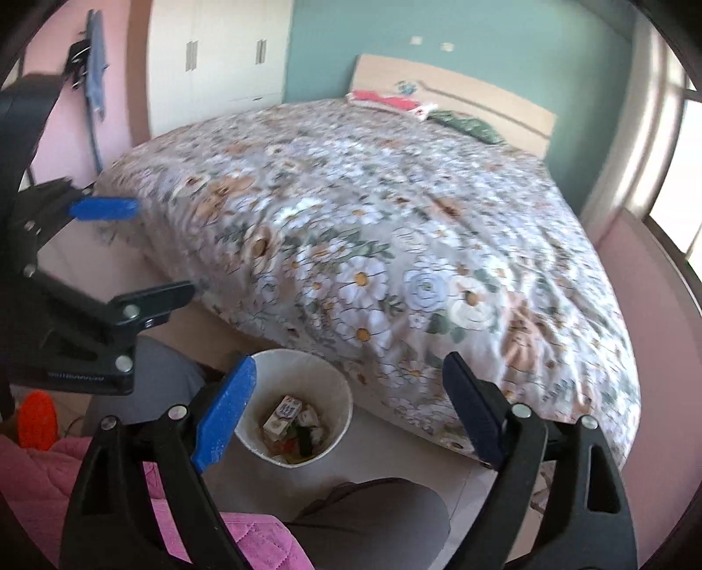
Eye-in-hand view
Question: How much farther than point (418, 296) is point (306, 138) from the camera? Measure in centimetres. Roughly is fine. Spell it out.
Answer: Forty-seven centimetres

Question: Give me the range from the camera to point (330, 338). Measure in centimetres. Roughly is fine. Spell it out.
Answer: Forty centimetres

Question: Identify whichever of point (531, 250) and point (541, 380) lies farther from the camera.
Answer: Point (531, 250)

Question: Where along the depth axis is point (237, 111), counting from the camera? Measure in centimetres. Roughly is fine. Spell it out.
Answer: Two hundred three centimetres

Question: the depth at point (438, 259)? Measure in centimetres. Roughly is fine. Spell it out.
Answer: Forty centimetres

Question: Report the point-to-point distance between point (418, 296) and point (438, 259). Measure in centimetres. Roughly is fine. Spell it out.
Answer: Eight centimetres

